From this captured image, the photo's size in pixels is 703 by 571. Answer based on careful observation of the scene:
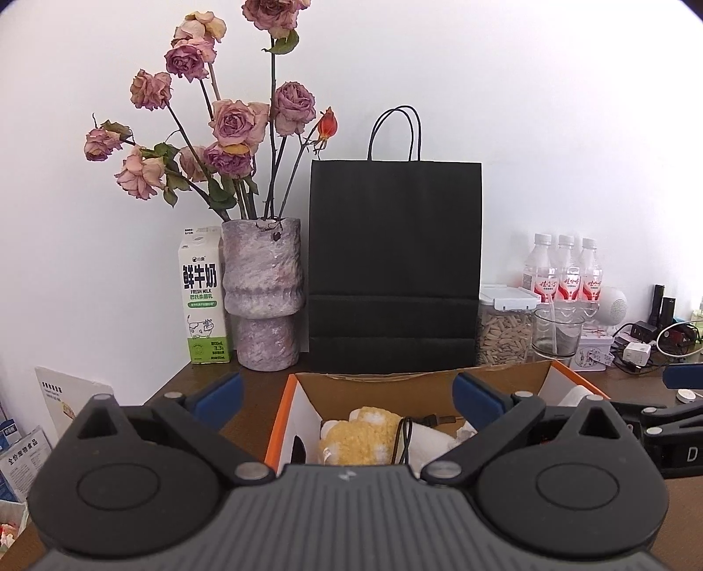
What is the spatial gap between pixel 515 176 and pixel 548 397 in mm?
404

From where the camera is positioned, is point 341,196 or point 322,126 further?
point 341,196

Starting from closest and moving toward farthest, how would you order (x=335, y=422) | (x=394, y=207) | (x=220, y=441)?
(x=220, y=441)
(x=335, y=422)
(x=394, y=207)

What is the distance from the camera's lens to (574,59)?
458 millimetres

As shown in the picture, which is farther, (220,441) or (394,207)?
(394,207)

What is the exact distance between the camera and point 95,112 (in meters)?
0.535

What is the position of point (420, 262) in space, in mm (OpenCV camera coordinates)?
(104, -46, 466)

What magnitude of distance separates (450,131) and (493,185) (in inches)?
4.97

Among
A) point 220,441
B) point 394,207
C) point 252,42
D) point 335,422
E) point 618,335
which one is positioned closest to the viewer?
point 220,441

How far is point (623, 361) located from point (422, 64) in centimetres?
68.7

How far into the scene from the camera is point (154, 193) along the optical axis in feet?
1.276

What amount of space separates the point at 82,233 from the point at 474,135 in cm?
90.2

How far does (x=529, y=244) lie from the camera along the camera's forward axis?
559 millimetres

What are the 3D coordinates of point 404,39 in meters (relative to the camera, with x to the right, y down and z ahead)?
(0.108, -0.493, 0.487)

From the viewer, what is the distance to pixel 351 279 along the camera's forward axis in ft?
1.572

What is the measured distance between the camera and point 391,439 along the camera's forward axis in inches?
10.10

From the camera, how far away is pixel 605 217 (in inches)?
20.97

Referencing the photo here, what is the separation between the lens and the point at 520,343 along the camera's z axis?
0.484 m

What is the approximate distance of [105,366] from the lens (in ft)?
2.192

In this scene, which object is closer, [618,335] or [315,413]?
[315,413]

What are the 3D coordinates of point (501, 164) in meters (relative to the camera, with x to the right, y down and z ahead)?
(0.286, -0.244, 0.531)

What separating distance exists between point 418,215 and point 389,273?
94 mm

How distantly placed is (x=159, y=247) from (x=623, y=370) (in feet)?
3.074
